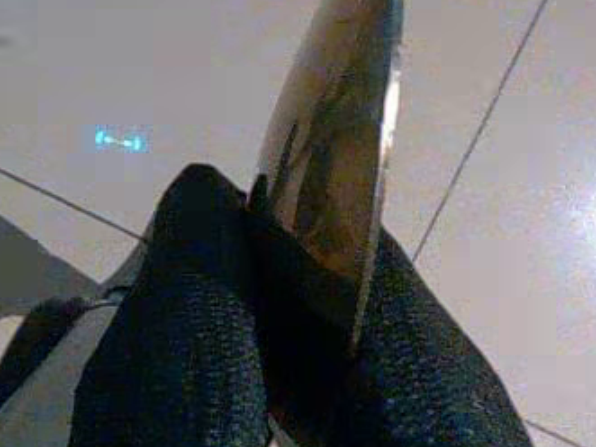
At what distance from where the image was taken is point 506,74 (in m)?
0.61

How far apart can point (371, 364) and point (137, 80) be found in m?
0.54

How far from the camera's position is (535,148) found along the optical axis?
62.5 cm

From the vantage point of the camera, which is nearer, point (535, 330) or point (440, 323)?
point (440, 323)

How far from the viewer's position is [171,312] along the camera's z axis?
2.52 inches

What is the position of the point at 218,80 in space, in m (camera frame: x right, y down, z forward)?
(-0.065, -0.116, 0.574)

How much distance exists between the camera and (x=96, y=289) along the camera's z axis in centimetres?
61.0

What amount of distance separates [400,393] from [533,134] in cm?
59.6

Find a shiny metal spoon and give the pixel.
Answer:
[335,154]

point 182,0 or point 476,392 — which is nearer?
point 476,392

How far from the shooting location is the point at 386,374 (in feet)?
0.21

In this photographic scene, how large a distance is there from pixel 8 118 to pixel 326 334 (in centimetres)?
56.2

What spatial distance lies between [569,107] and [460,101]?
0.09 meters

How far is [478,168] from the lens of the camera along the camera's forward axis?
2.031ft

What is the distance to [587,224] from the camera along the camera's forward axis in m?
0.64

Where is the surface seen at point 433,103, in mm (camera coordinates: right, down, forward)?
(109, -99, 606)

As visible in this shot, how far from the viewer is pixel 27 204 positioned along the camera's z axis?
590mm
